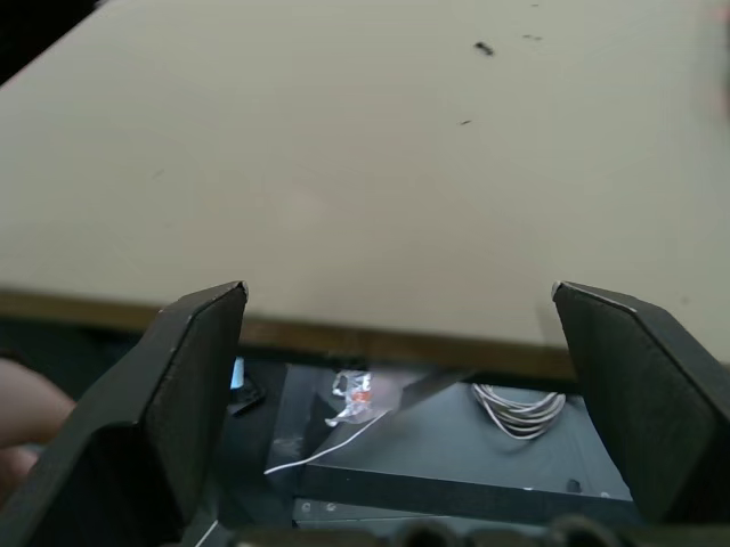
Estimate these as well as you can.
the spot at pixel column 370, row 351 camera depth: 0.12 m
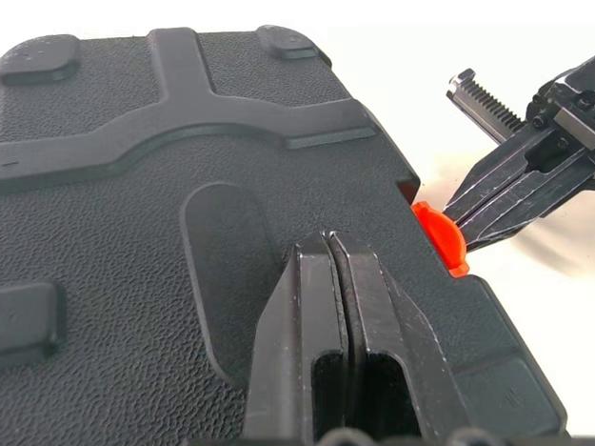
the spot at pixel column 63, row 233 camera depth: 0.10 m
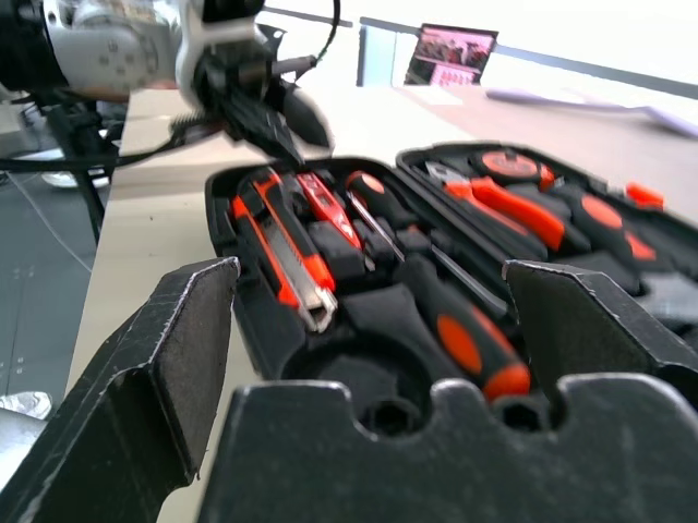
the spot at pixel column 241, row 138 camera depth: 0.28 m
